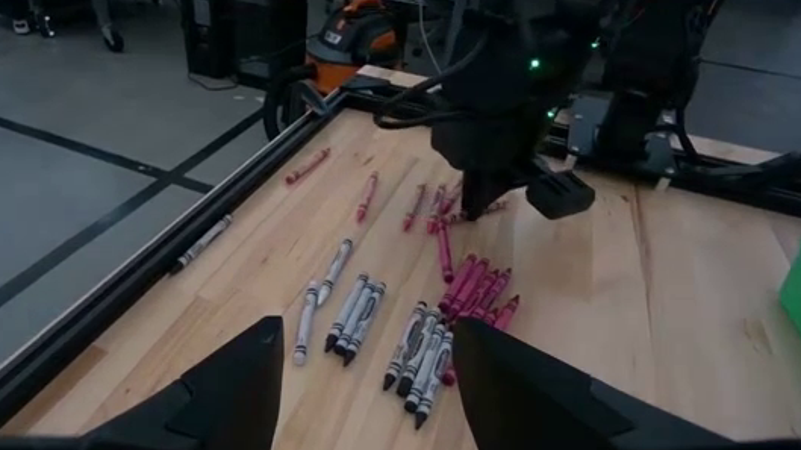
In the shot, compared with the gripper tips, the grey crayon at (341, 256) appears higher.
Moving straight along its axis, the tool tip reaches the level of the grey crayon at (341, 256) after 12.4 inches.
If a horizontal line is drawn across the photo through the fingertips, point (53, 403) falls below it.
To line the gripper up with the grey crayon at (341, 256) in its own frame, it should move 0.2 inches left and 3.7 inches down.
